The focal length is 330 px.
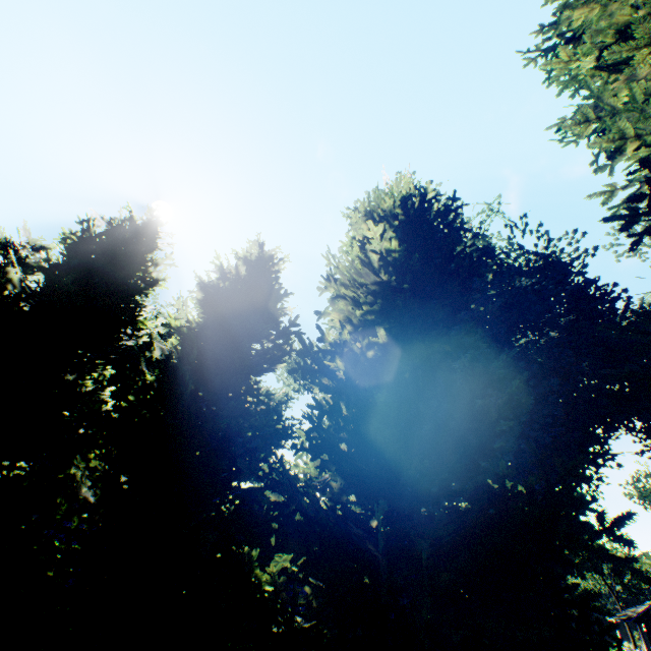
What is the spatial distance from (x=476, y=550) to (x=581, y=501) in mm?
1824

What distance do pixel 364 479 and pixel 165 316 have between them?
27033 mm

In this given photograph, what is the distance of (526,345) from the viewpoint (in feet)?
67.1

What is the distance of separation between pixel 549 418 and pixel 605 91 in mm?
12597

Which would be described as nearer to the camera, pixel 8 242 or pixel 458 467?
pixel 458 467

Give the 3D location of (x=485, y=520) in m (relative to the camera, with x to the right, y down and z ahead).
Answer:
(2.33, 2.83, 4.73)

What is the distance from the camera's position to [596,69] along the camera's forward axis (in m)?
9.23

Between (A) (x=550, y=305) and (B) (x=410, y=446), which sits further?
(A) (x=550, y=305)

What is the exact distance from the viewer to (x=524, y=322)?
2022cm

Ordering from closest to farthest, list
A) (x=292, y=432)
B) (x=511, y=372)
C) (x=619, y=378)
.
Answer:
(x=619, y=378)
(x=511, y=372)
(x=292, y=432)

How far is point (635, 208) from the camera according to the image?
7848 millimetres

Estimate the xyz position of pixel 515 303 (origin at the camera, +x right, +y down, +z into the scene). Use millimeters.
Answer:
(11246, -1297, 19297)

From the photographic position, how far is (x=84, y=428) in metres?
7.25

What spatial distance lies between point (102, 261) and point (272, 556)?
1287 centimetres

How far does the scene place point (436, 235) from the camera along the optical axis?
11.5 m

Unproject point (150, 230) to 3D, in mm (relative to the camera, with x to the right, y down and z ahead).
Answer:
(-7366, -3992, 13664)

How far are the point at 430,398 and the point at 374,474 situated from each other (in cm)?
178

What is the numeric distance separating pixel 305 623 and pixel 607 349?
24.3 m

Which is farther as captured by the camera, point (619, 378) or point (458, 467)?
point (458, 467)

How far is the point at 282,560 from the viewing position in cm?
738

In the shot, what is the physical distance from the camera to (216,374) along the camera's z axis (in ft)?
29.0

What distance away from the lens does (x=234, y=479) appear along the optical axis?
751 cm

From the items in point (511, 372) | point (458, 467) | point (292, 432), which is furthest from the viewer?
point (292, 432)
